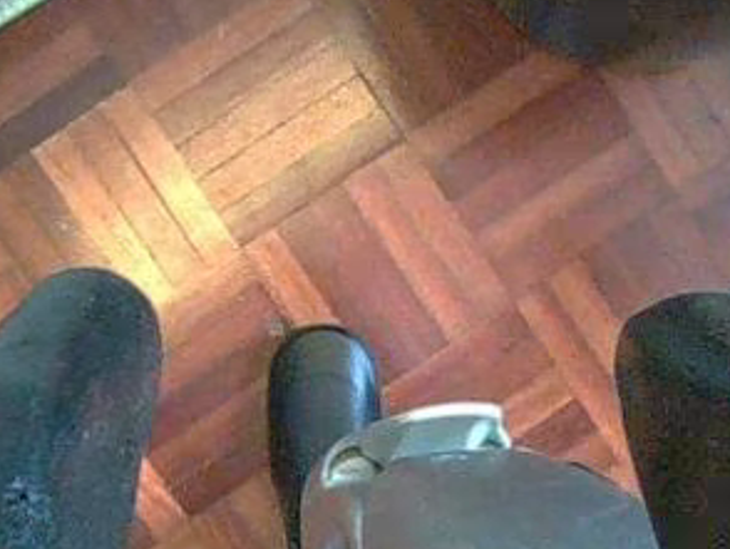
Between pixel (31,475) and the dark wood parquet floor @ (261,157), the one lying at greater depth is the dark wood parquet floor @ (261,157).
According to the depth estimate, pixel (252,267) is 63.5 centimeters from the camera.
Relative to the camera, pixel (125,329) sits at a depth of 9.2 centimeters.
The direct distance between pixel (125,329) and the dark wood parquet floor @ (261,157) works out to 55.0 centimeters.
